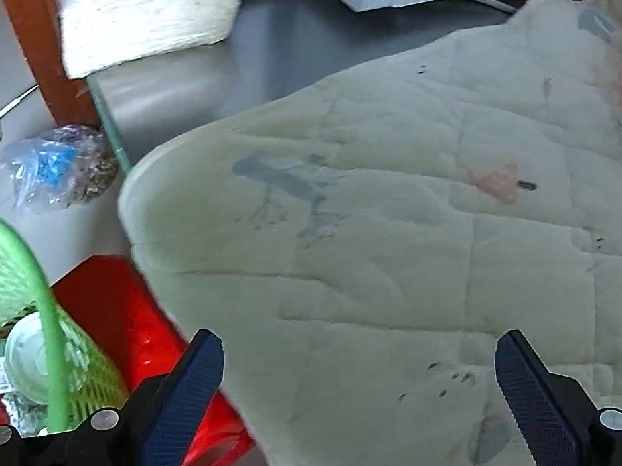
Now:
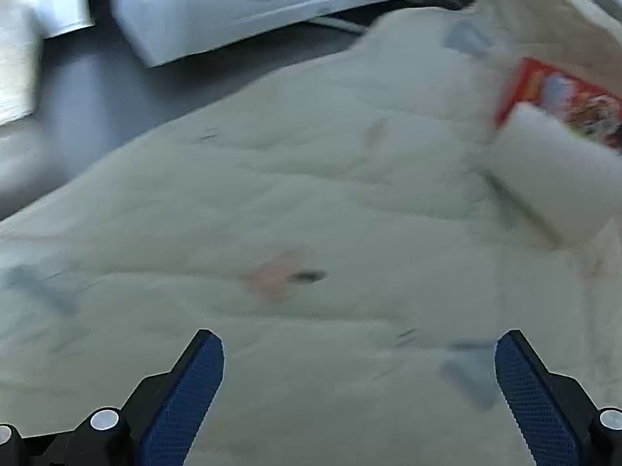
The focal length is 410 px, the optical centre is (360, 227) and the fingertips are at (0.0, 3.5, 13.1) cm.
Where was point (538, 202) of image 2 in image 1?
out of view
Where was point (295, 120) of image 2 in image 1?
[488, 69]
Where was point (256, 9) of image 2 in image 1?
out of view
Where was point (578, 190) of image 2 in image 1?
out of view
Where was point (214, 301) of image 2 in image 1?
[457, 198]
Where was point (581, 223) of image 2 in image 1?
out of view
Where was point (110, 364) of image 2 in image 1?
[368, 248]
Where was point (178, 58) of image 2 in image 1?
[381, 7]
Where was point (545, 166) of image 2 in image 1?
out of view
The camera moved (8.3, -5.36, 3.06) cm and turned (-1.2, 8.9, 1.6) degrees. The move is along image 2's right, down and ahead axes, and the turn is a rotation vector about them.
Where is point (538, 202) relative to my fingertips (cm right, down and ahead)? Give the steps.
In image 1: out of view, so can't triangulate
Depth by eye ~ 23.9 cm
Right of the camera ~ 11.2 cm
Down from the camera ~ -1.6 cm
From the fingertips = (right, down, depth) - fingertips = (11.2, -1.6, 23.9) - (0.0, 3.5, 13.1) = (11.2, -5.1, 10.8) cm
Is that point where the fingertips would close? no
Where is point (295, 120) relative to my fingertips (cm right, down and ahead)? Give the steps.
In image 1: (488, 69)
Lens distortion: too large to triangulate
Depth by eye ~ 23.7 cm
Right of the camera ~ -3.8 cm
Down from the camera ~ -6.4 cm
From the fingertips = (right, down, depth) - fingertips = (-3.8, -6.4, 23.7) - (0.0, 3.5, 13.1) = (-3.8, -9.9, 10.6) cm
Is that point where the fingertips would close? no
